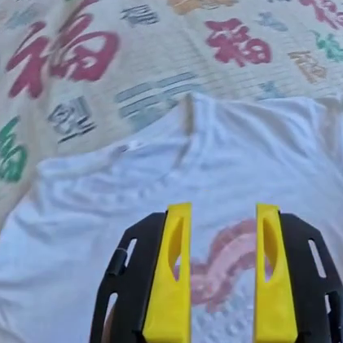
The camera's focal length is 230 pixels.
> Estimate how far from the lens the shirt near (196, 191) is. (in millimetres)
~283 millimetres
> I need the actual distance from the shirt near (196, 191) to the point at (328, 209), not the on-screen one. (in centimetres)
~20.5 centimetres
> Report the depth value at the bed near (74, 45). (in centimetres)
~33.8 centimetres
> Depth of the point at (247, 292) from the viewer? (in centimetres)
~24.8 centimetres
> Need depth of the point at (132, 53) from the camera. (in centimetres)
~34.7 centimetres
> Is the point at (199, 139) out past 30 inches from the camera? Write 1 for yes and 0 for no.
0
